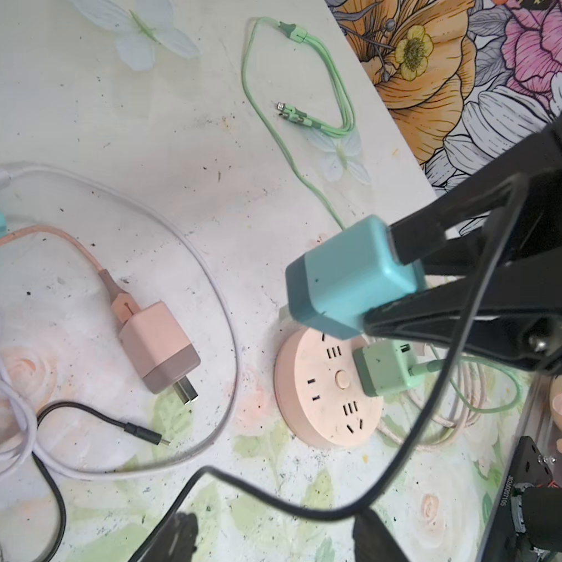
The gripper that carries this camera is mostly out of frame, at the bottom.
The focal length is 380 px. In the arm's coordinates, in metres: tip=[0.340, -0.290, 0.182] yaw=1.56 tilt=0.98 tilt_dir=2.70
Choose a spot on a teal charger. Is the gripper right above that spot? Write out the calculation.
Teal charger: at (346, 276)
Spot straight below the gripper: (123, 508)
Gap right in the picture: about 0.032 m
Gap up in the picture: about 0.077 m
Picture right, in the arm's axes = (cos(yaw), sin(yaw)) = (cos(1.56), sin(1.56)) = (0.011, 1.000)
Picture up, in the arm's axes = (-sin(yaw), cos(yaw)) = (-1.000, 0.011)
Move = gap right * picture right + gap up * picture up = 0.032 * (0.011, 1.000) + 0.077 * (-1.000, 0.011) = (-0.077, 0.033) m
Goal = tip + move = (0.340, -0.290) + (-0.077, 0.033) = (0.263, -0.257) m
Length of the move = sqrt((-0.077)^2 + 0.033^2) = 0.084 m
Lined up (within 0.02 m)? 0.084 >= 0.02, so no
